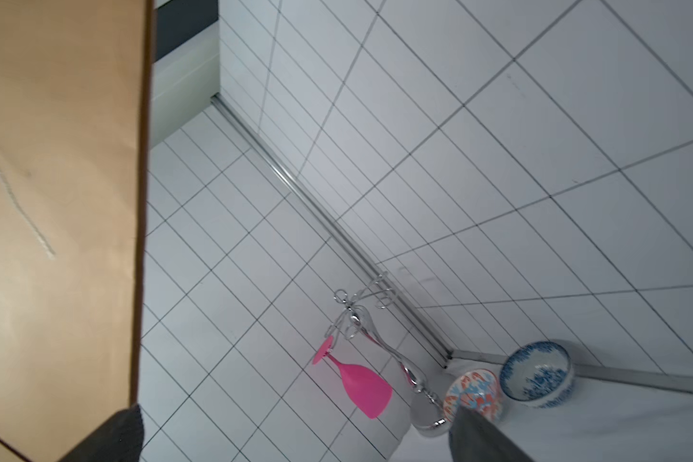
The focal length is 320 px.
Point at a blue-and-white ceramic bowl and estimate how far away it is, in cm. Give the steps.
Pixel: (539, 375)
Edge pixels: (533, 342), (540, 407)
Apparent span = √((540 - 533)² + (407 - 342)²) = 65 px
Physical span ≈ 11.1 cm
Depth = focal length × physical span / apparent span = 320 × 11.1 / 65 = 54.6 cm
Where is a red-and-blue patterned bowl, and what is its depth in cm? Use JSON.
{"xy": [473, 395], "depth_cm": 66.1}
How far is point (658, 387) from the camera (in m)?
0.450
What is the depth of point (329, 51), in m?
0.521
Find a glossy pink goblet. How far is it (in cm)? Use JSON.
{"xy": [359, 387], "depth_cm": 70.7}
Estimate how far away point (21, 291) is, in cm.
17.8
